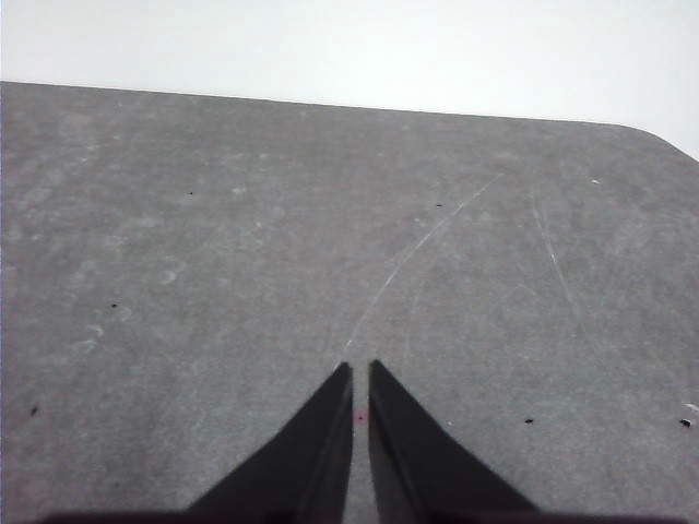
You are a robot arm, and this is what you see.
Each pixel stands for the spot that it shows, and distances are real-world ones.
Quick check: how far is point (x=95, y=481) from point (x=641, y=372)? 12 inches.
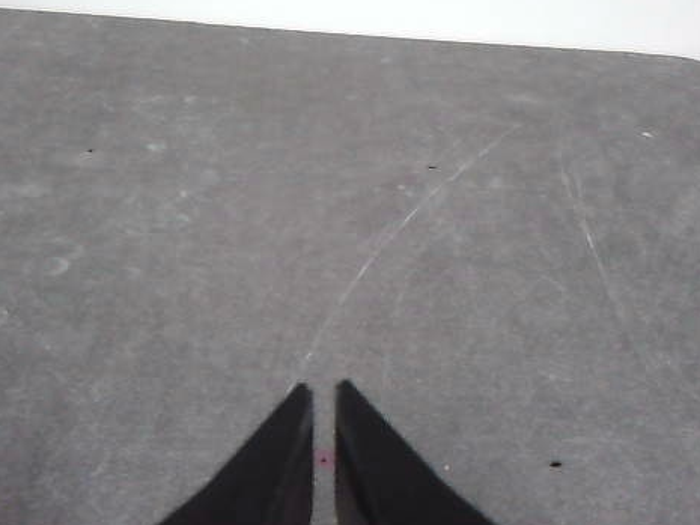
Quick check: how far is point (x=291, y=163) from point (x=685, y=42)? 20 inches.
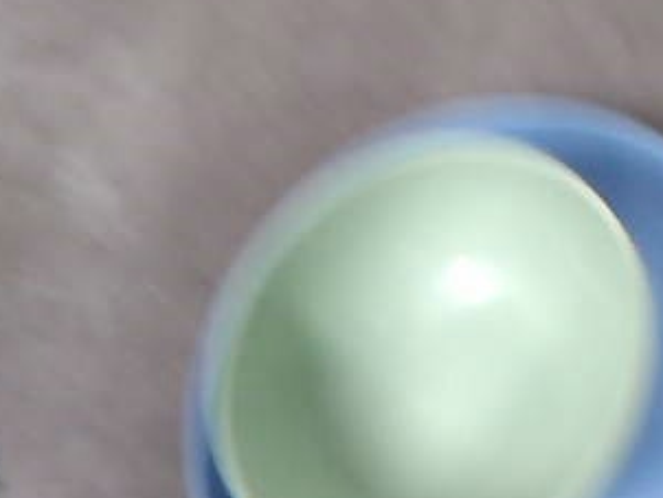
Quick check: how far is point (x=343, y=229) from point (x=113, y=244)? 7 inches.
